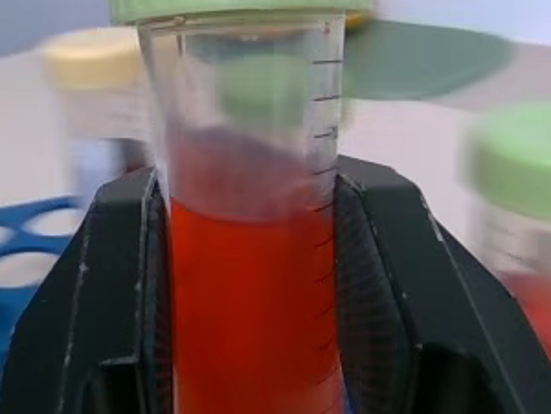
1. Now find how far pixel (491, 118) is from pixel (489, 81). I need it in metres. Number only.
0.421
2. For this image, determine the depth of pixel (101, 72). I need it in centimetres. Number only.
20.6
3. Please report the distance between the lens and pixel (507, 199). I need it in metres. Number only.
0.122
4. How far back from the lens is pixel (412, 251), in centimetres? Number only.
8.2
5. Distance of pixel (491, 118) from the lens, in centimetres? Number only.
14.1
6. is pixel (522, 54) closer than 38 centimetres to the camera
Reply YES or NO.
NO.
